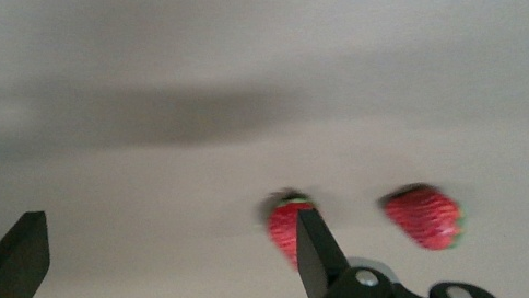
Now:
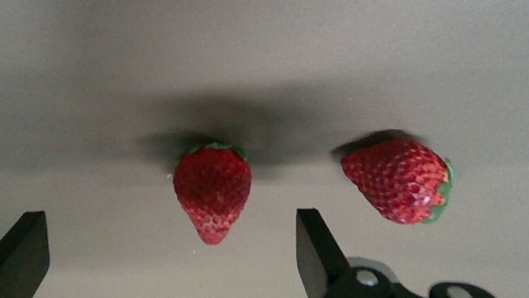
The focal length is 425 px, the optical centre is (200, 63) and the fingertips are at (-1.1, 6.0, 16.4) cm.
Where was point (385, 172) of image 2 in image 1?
[415, 213]
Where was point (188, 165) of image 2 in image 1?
[277, 216]
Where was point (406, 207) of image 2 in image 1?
[432, 237]
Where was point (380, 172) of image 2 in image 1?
[412, 213]
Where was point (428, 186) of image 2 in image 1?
[447, 221]
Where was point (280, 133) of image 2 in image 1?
[339, 190]
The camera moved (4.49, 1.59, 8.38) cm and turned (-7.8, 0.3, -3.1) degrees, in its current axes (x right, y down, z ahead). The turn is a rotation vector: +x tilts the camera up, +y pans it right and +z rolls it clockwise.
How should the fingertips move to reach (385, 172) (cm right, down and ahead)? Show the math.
Match in image 1: (415, 213)
Lens distortion: small, but the point shifts too little to triangulate reliably
Depth by eye ~ 15.6 cm
Right of the camera = (x - centre x) * depth / focal length = (385 - 200) * 15.6 / 425 = 6.8 cm
Down from the camera = (y - centre y) * depth / focal length = (172 - 63) * 15.6 / 425 = 4.0 cm
From the fingertips = (right, down, depth) - fingertips = (6.8, 4.0, 15.6) - (-1.1, 6.0, 16.4) = (7.9, -2.0, -0.8) cm
If I closed now, would that point be between the fingertips? no
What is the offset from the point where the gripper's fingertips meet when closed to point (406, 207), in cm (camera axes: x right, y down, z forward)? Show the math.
Match in image 1: (432, 237)
Lens distortion: small, but the point shifts too little to triangulate reliably
Depth by eye ~ 15.1 cm
Right of the camera = (x - centre x) * depth / focal length = (406 - 200) * 15.1 / 425 = 7.3 cm
Down from the camera = (y - centre y) * depth / focal length = (207 - 63) * 15.1 / 425 = 5.1 cm
From the fingertips = (right, down, depth) - fingertips = (7.3, 5.1, 15.1) - (-1.1, 6.0, 16.4) = (8.4, -0.9, -1.3) cm
If I closed now, would that point be between the fingertips? no
